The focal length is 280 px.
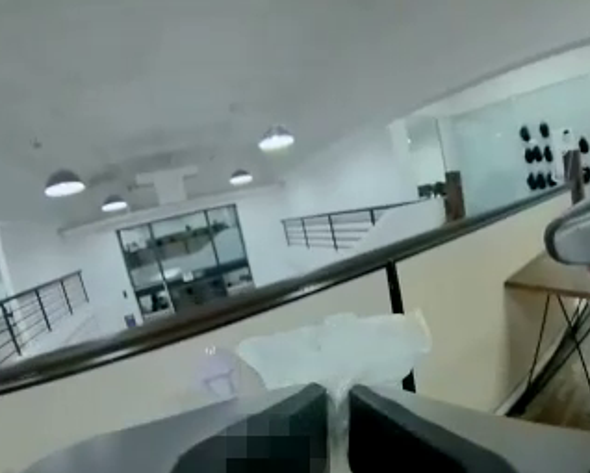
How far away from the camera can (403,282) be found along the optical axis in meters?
0.764

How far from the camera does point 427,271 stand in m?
0.804

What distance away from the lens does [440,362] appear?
2.733 feet

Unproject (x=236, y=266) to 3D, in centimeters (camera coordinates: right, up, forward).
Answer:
(-149.5, -74.9, 709.9)

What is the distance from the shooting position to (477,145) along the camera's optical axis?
162.88 inches

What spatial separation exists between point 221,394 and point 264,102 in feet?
18.247

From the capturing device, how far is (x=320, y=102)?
481.2 centimetres

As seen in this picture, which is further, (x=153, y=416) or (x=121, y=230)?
(x=121, y=230)

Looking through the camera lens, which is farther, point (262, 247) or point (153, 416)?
point (262, 247)

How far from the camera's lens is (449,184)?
3.004 m

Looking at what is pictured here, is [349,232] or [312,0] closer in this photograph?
[312,0]

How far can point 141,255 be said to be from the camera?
21.020 feet

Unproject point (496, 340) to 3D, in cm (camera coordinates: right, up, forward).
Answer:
(85.4, -44.7, 96.9)

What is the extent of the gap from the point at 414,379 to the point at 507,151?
4.583 metres

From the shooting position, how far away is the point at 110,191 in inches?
235.97

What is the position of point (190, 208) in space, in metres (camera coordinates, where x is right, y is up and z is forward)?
(-2.567, 0.686, 6.743)

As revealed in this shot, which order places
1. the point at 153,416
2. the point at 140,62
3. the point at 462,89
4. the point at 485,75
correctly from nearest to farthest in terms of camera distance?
the point at 153,416 → the point at 485,75 → the point at 462,89 → the point at 140,62

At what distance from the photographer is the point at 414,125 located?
452.4 cm

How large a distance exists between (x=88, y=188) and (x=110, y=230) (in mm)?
1135

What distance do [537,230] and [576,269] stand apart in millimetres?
340

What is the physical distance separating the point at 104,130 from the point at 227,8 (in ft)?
10.493

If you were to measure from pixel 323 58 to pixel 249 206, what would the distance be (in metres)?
3.905

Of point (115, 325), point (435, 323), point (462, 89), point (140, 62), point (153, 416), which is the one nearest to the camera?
point (153, 416)
